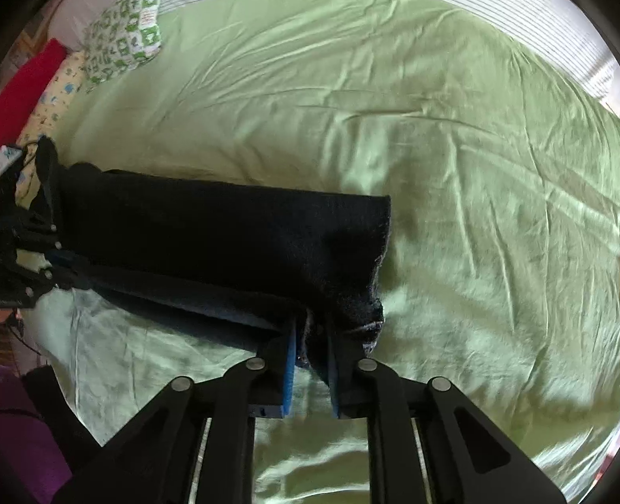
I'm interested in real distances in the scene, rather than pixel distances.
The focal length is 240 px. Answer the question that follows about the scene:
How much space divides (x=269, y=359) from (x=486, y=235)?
0.139 meters

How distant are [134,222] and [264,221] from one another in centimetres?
10.7

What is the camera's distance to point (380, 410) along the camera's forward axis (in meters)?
0.054

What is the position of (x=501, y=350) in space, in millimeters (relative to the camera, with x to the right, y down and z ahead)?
(109, 55, 98)

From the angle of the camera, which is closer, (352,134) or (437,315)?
(437,315)

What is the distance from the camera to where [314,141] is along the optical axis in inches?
6.24

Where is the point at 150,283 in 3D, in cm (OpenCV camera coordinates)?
(-9.7, 1.9, 12.5)

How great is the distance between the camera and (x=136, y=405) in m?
0.130

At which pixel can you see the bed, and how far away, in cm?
(430, 153), 14.0 cm

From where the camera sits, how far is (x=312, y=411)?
117mm

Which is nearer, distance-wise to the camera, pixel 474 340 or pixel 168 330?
pixel 474 340

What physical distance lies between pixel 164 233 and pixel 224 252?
0.163ft

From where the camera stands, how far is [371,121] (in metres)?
0.154

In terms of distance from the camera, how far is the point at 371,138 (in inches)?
5.95

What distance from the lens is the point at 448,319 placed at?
11.5 centimetres

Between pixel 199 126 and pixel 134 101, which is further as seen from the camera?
pixel 134 101

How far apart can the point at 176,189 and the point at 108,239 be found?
0.283 feet

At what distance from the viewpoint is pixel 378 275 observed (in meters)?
0.131
